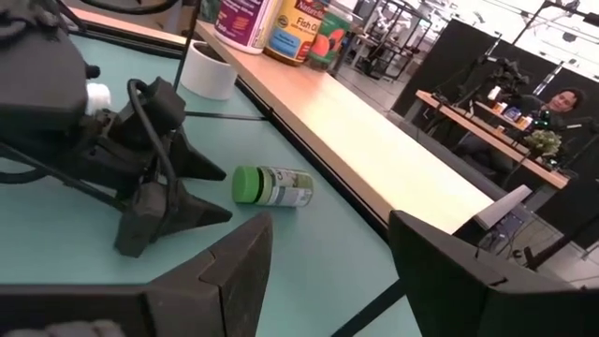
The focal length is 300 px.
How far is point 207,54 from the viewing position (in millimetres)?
537

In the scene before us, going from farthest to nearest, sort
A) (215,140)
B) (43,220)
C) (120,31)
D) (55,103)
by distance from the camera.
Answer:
(120,31), (215,140), (43,220), (55,103)

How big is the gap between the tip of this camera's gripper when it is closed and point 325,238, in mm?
302

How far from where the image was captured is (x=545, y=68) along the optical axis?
2.885 metres

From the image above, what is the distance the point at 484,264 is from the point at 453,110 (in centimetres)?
291.7

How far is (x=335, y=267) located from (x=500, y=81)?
2.829 metres

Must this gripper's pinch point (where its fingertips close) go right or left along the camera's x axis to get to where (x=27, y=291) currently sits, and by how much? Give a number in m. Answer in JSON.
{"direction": "left", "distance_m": 0.042}

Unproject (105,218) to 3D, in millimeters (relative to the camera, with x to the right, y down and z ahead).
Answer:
(-180, 46, 275)

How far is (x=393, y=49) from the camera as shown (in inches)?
161.49

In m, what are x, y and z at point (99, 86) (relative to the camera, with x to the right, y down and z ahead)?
(-0.243, -0.099, 0.361)

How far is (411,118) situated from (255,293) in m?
3.214

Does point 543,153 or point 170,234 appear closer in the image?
point 170,234

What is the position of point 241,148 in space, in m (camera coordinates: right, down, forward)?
(-0.095, -0.033, 0.479)

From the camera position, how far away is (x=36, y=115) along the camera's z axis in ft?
0.598

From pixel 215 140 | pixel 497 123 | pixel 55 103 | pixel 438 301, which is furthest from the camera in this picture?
pixel 497 123

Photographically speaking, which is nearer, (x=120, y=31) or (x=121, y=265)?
(x=121, y=265)

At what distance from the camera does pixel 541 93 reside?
2.903 m

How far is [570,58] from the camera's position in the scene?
9.025 feet

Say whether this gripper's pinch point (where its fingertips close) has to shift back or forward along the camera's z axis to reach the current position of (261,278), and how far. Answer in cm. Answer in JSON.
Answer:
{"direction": "back", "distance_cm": 2.2}

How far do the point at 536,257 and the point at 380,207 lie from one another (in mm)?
3279

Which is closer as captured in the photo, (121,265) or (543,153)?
(121,265)

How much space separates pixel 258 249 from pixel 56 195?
0.280 m

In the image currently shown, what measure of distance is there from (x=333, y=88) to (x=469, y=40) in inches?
141.09

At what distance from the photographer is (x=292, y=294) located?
0.307m

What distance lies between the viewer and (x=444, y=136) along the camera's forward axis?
3099 millimetres

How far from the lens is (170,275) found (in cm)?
6.1

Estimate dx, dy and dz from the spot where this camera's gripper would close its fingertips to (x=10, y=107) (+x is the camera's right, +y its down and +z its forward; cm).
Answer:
(-17.9, -5.4, 6.4)
